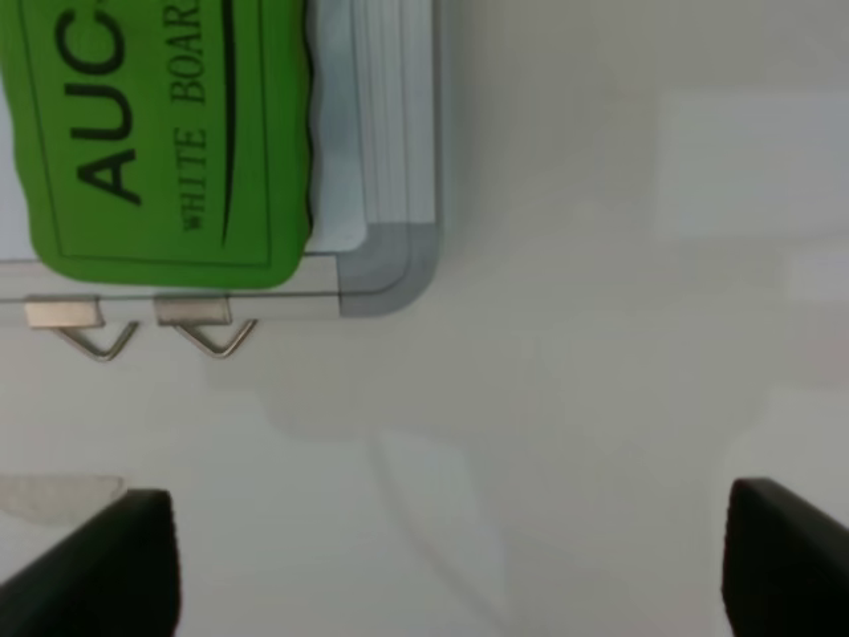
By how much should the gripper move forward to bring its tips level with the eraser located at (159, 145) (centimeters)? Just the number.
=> 7.0
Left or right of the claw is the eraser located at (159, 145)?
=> left
